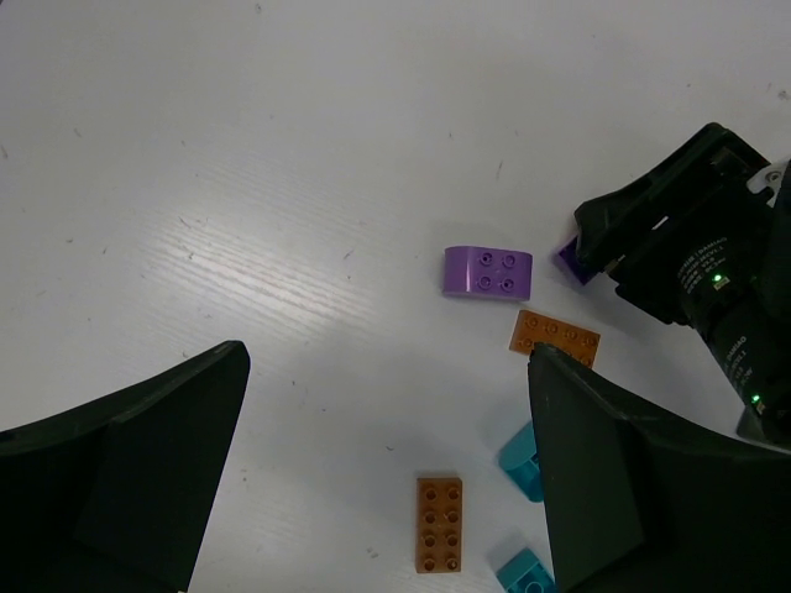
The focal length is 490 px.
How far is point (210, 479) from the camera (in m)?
0.122
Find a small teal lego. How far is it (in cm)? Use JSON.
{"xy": [523, 575], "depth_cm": 33.0}
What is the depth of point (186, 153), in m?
0.340
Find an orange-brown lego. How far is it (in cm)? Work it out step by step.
Pixel: (438, 555)
Opposite edges: (416, 525), (459, 526)
Apparent size = sqrt((459 - 416)^2 + (526 - 525)^2) = 43 px
Real size: about 3.1 cm
Depth = focal length * real size / apparent size = 490 * 3.1 / 43 = 35.3 cm
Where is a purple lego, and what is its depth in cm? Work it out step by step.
Pixel: (482, 272)
Opposite edges: (445, 270), (530, 275)
Apparent size = sqrt((530 - 445)^2 + (275 - 270)^2) = 85 px
Real size: about 5.7 cm
Depth = focal length * real size / apparent size = 490 * 5.7 / 85 = 32.9 cm
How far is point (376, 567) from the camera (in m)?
0.337
